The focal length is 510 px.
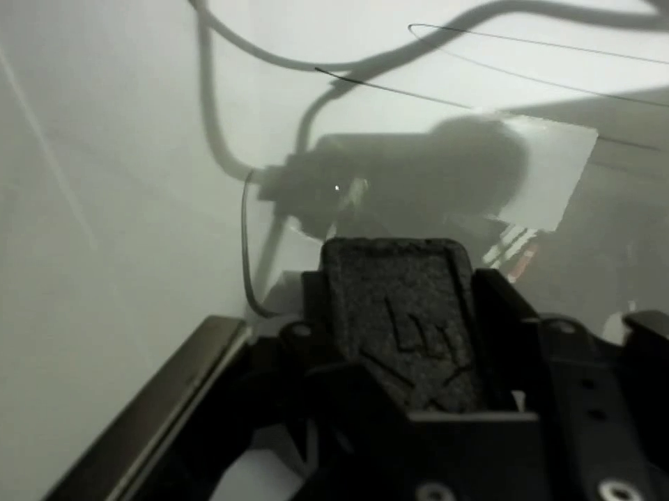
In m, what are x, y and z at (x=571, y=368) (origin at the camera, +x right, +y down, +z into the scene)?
(0.047, 0.024, 0.104)

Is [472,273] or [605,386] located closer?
[605,386]

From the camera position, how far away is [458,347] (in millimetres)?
147

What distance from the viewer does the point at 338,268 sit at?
6.39 inches

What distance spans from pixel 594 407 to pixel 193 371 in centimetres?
7.6

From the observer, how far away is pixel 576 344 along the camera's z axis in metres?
0.121

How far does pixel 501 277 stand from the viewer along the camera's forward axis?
0.523ft

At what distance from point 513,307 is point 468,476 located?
2.65 inches

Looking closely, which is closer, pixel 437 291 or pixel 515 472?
pixel 515 472

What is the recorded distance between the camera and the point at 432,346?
0.148 meters

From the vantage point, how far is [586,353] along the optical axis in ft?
0.379

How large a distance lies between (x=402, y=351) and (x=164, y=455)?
0.079 metres

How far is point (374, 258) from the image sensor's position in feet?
0.550

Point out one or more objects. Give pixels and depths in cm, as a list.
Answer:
- dark grey felt eraser (399, 334): 14.9 cm

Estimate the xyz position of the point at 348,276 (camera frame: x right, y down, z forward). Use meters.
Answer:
(0.004, 0.008, 0.162)

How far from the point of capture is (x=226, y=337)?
115mm

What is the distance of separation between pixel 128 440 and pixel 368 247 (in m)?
0.102
